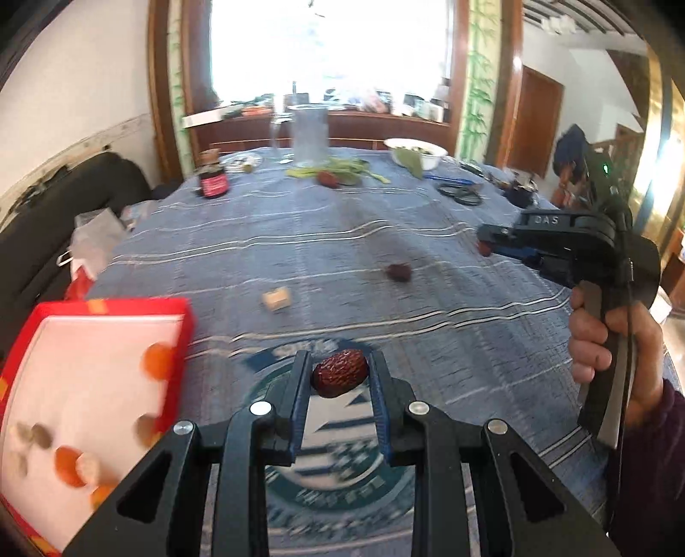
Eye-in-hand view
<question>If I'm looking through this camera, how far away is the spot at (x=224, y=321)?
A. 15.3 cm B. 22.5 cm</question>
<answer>B</answer>
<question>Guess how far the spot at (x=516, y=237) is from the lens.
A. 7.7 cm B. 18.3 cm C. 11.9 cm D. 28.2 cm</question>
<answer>B</answer>
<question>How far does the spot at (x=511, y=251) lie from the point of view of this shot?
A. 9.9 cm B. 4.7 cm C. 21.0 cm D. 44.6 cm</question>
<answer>C</answer>
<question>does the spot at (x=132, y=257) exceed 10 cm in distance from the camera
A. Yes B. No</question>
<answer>A</answer>
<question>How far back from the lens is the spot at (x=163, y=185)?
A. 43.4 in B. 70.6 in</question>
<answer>A</answer>
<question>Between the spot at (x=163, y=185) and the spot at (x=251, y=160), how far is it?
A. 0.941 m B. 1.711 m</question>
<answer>A</answer>
